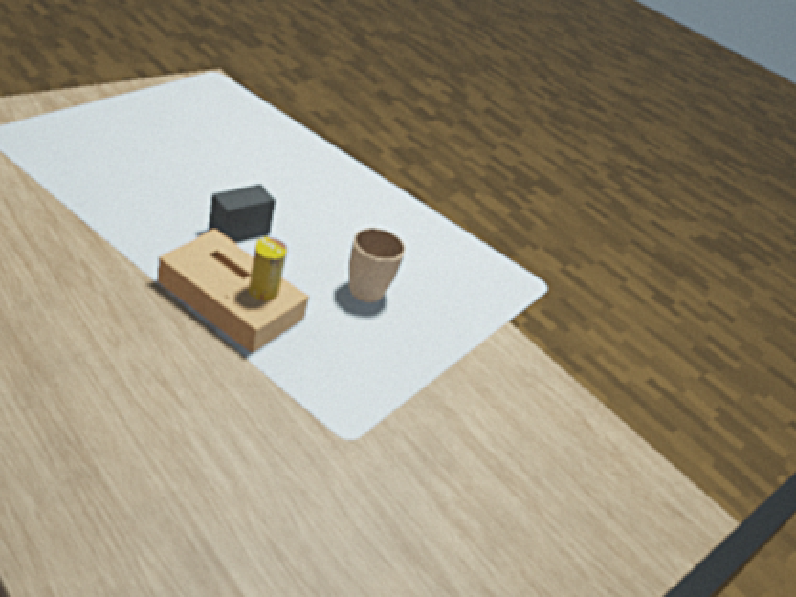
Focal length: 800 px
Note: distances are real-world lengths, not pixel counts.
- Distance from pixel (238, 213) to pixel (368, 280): 17.7 cm
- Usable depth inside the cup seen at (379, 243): 6.5 cm
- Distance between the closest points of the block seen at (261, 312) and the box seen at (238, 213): 1.7 cm
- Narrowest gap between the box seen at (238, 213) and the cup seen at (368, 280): 11.5 cm
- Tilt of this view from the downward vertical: 51 degrees
